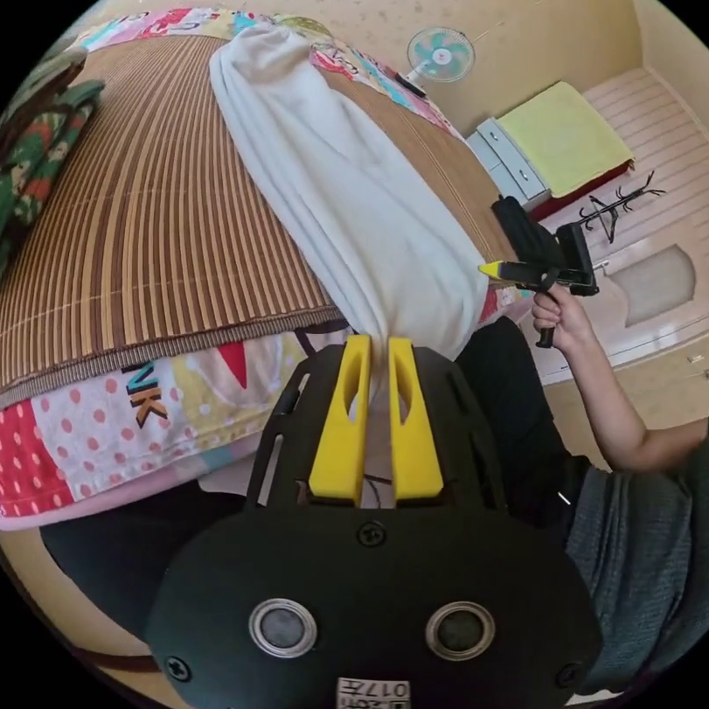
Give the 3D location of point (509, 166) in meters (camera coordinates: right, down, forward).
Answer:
(1.325, -1.670, 1.497)

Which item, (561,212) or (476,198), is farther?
(561,212)

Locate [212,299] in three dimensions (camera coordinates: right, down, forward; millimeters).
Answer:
(-127, -47, 197)

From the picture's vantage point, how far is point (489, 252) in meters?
0.611

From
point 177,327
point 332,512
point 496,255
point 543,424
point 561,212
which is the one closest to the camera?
point 332,512

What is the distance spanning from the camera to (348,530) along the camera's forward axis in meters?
0.049

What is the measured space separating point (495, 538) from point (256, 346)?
22.1 cm

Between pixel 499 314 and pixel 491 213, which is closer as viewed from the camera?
pixel 499 314

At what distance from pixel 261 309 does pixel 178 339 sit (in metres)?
0.080

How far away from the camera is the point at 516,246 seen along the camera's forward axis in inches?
31.10

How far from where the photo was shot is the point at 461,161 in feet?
2.583

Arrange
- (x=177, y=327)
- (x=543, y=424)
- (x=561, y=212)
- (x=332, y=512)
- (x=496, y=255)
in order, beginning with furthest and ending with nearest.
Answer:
(x=561, y=212) → (x=496, y=255) → (x=543, y=424) → (x=177, y=327) → (x=332, y=512)

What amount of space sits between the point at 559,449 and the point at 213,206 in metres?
0.741

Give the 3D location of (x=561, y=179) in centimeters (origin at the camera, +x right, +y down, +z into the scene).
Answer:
(171.0, -148.4, 125.7)

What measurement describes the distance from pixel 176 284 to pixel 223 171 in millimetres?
163

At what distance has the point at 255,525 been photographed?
0.050 meters

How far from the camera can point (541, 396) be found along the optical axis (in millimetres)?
490

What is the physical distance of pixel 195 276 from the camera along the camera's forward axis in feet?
0.632

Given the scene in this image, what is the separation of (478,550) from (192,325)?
0.227 meters

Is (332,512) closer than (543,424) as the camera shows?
Yes

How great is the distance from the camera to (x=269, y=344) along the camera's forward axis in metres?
0.227

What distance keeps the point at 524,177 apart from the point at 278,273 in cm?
240.1

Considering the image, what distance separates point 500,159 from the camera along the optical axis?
1.530 m
